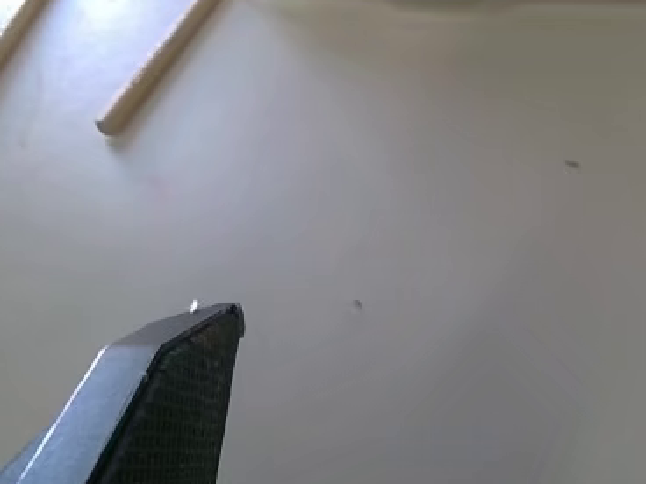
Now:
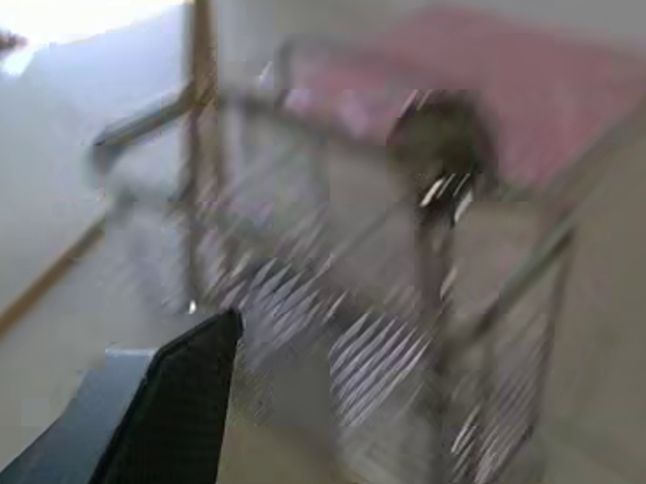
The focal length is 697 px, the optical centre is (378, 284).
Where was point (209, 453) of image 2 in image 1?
on the gripper
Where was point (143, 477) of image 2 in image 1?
on the gripper
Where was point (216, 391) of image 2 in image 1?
on the gripper
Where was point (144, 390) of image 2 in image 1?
on the gripper
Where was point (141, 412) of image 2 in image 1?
on the gripper
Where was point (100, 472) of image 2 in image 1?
on the gripper
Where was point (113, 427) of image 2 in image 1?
on the gripper
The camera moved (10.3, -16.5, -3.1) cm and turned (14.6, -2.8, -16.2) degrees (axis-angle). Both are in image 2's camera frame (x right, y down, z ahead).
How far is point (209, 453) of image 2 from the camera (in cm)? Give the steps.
In image 1: it moves with the camera, so can't triangulate
Depth ≈ 9.0 cm
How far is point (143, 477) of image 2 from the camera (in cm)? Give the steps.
In image 1: it moves with the camera, so can't triangulate
Depth ≈ 6.9 cm
